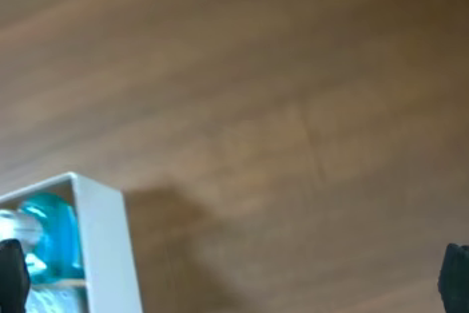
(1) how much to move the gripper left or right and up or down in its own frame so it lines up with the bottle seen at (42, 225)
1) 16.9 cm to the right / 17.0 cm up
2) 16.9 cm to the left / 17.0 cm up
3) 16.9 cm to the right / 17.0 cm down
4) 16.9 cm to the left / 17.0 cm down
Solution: 4
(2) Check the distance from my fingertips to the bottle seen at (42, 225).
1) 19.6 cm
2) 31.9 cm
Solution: 2
